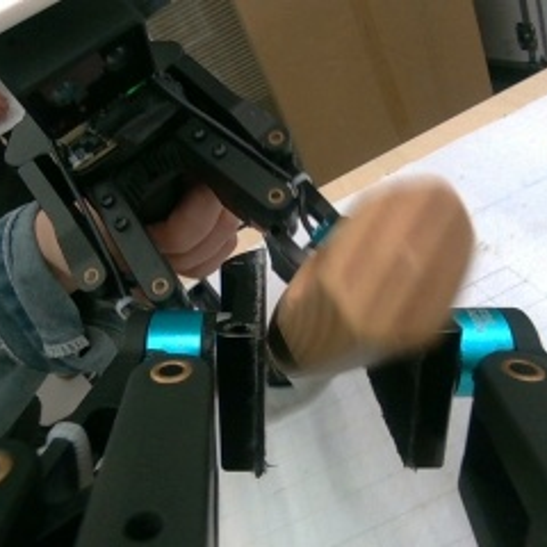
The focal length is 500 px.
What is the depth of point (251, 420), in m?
0.085
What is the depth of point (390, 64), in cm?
170.3
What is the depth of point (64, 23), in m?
0.143
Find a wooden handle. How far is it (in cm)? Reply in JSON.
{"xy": [365, 299], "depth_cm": 7.7}
